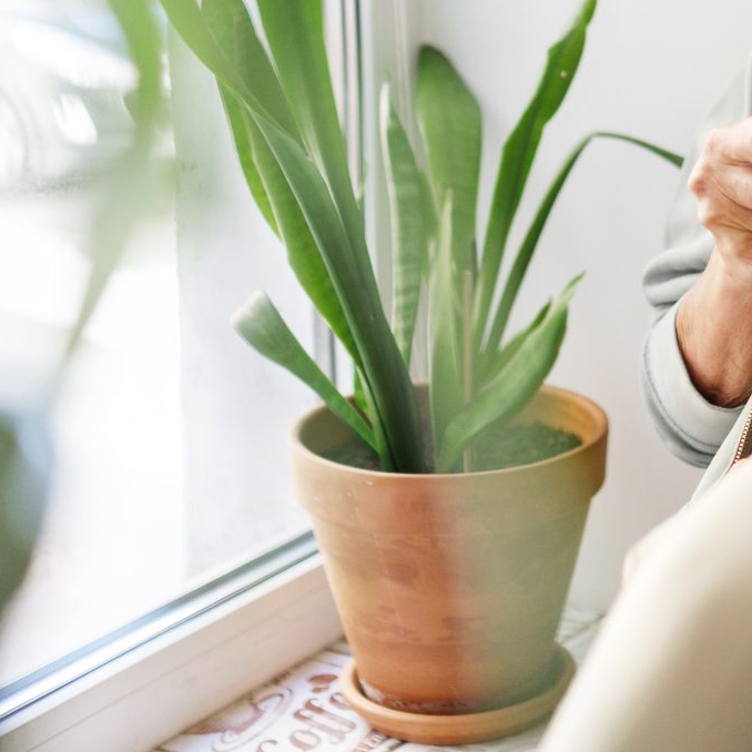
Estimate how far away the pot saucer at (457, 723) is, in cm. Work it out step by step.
Edges: (340, 693), (573, 677)
True size ≈ 24.4 cm
Size in the image = √((573 - 340)² + (693 - 677)²) = 234 px
Focal length ≈ 1710 px
Depth = focal length × true size / size in the image = 1710 × 24.4 / 234 = 178.3 cm
